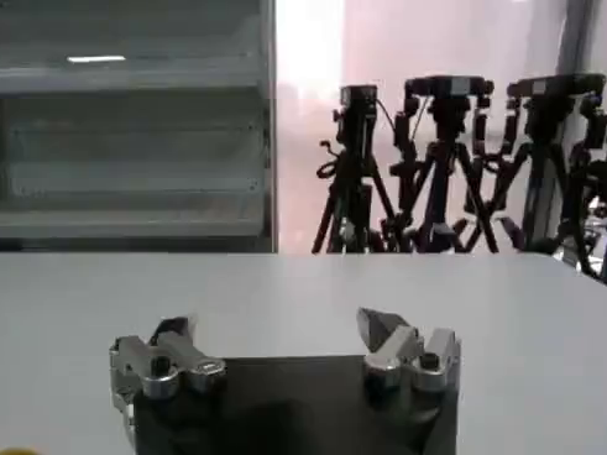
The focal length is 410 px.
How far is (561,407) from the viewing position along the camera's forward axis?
0.31 meters

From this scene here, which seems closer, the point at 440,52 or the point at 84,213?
the point at 84,213

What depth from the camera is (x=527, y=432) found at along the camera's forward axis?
0.28 metres

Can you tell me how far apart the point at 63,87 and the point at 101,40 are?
42.3 cm

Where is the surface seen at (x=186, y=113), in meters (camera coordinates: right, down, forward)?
(-0.382, -0.369, 1.305)

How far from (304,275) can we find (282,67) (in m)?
0.97

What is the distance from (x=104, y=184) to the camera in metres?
1.34

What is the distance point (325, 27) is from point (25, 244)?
4.110ft

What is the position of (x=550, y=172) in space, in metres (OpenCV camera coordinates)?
(0.701, -0.156, 1.219)

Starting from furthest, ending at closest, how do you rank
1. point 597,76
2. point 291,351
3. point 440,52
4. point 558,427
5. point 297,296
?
point 440,52 > point 597,76 > point 297,296 > point 291,351 > point 558,427

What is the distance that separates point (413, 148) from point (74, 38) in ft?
3.64

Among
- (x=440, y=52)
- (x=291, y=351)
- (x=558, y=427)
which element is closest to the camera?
(x=558, y=427)

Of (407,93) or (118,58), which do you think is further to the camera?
(118,58)

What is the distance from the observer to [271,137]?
4.372 ft

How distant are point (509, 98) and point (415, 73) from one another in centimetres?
36.1

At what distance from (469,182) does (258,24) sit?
2.655 feet

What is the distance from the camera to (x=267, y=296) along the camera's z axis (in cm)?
48.2

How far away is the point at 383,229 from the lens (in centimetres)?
119.2

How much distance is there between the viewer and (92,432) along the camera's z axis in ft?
0.87

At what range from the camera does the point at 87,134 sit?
1301 millimetres

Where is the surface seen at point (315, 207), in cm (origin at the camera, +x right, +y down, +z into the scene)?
(3.9, -6.8, 140.3)

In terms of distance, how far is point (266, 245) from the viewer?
1.36 m

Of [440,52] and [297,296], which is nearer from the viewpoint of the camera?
[297,296]
